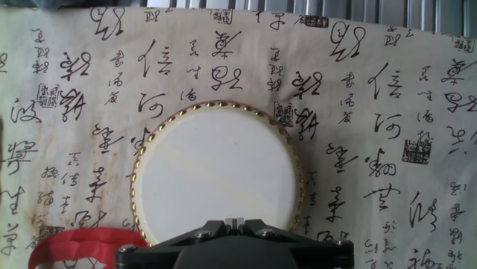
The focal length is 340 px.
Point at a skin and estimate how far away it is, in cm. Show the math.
Location: (216, 183)
Edges: (131, 178), (298, 160)
Size in the image = √((298 - 131)² + (178 - 160)²) = 168 px
True size ≈ 15.4 cm
Depth = focal length × true size / size in the image = 340 × 15.4 / 168 = 31.2 cm
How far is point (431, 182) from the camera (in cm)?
41.2
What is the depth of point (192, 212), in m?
0.296
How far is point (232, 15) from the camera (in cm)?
42.4
